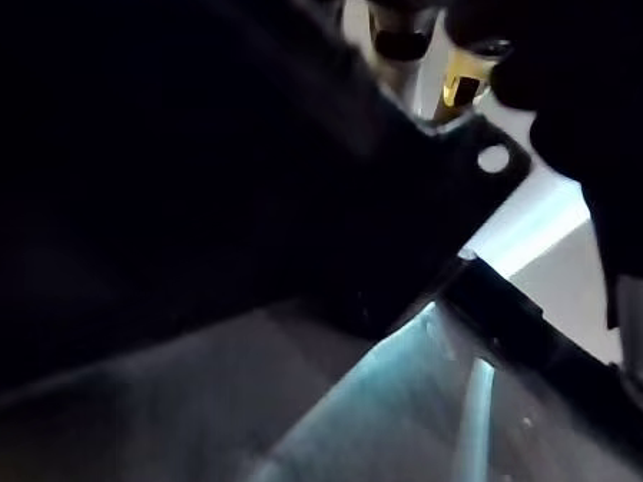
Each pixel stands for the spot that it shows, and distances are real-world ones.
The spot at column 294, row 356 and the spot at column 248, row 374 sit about 0.010 m from each other.
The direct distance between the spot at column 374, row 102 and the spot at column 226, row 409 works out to 0.055 m.
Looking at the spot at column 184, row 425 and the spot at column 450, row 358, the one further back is the spot at column 450, row 358.
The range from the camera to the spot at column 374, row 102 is 0.079 m.
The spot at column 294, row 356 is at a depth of 0.078 m.
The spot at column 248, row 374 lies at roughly 0.070 m from the camera.
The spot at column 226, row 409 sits 0.062 m from the camera.
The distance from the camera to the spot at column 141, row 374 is 0.062 m.
